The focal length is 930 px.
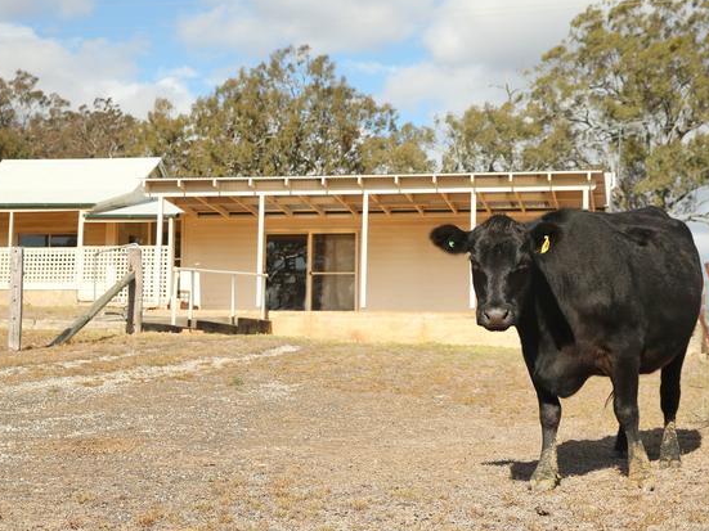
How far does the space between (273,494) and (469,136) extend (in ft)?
113

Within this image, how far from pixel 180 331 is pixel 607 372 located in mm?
13444

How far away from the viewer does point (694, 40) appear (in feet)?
114

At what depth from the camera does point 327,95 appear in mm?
42787

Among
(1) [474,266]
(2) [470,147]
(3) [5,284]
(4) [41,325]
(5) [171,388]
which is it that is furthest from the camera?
(2) [470,147]

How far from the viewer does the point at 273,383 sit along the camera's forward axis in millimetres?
12260

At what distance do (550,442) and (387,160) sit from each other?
34667 mm

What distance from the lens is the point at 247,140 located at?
4159 cm

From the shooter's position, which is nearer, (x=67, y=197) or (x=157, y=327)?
(x=157, y=327)

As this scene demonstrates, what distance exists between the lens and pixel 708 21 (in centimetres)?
3493

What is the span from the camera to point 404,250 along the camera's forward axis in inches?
961

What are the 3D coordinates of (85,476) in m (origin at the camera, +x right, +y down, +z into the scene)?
(-1.81, 1.42, 6.32)

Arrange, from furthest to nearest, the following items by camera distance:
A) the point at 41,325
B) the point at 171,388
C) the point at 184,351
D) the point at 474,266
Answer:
1. the point at 41,325
2. the point at 184,351
3. the point at 171,388
4. the point at 474,266

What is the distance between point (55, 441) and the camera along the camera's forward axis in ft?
25.5

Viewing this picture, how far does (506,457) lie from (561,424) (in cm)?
234

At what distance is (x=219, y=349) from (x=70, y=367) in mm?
3163

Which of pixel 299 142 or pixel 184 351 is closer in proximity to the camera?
pixel 184 351

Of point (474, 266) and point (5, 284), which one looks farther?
point (5, 284)

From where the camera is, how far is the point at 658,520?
493 centimetres

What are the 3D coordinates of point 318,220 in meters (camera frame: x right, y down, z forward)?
(-0.96, -1.20, 24.99)

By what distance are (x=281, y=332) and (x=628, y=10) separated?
75.8 feet

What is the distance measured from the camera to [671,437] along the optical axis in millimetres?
6645

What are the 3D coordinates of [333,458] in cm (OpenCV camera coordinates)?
(-16, 151, 727)
